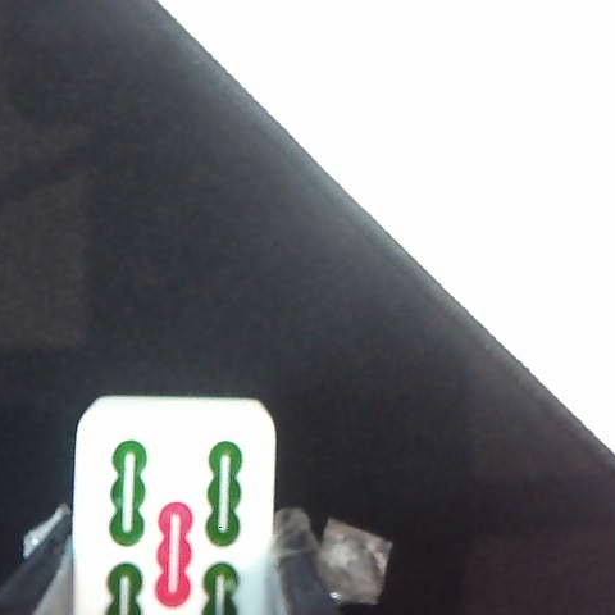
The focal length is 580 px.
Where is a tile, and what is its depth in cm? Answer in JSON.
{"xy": [174, 481], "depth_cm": 9.6}
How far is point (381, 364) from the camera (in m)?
0.119
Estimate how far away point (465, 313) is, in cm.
12.2
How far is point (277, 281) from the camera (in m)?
0.117
